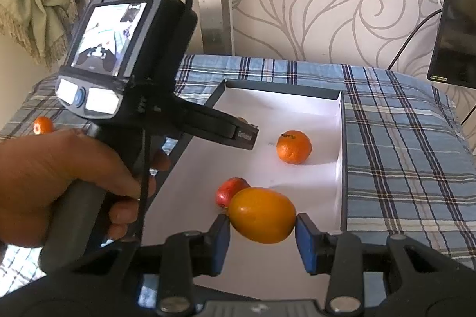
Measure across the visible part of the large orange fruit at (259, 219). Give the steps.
Actual size ≈ 2.7 cm
Endpoints: (251, 240), (271, 189)
Size in pixels = √((271 − 251)² + (240 − 189)²) = 55 px
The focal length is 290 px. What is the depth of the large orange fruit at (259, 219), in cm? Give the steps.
Distance = focal length × actual size ÷ size in pixels = 290 × 2.7 ÷ 55 = 14.2 cm
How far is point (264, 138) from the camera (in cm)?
36.0
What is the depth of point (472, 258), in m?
0.21
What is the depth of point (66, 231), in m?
0.13
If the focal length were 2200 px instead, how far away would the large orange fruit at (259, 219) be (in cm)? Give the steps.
Distance = focal length × actual size ÷ size in pixels = 2200 × 2.7 ÷ 55 = 108.0 cm
